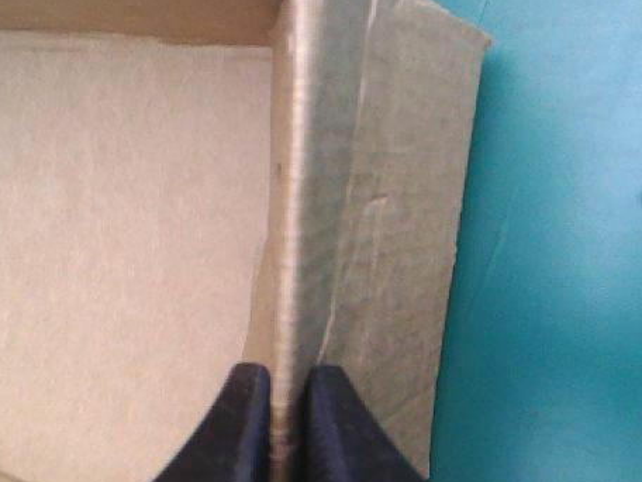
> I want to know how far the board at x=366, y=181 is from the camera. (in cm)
12.2 centimetres
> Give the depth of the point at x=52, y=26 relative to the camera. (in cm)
23.3 centimetres
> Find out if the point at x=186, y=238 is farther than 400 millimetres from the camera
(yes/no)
no
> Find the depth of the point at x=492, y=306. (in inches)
7.7 inches
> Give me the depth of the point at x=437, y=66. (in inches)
5.6 inches
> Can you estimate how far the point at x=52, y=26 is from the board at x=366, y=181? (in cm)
16.1 centimetres
